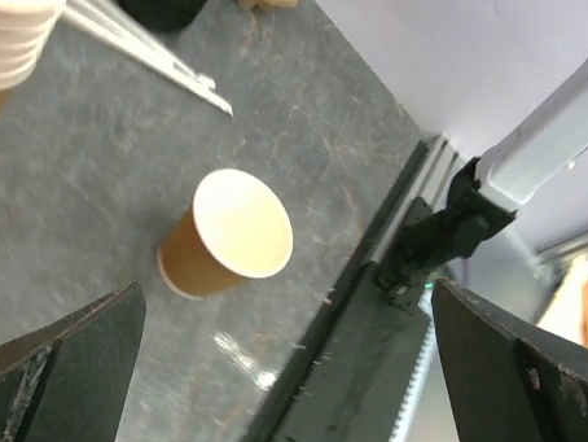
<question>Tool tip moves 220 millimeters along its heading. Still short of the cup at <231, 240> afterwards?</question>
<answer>no</answer>
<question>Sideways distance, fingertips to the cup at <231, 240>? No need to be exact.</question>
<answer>4 centimeters left</answer>
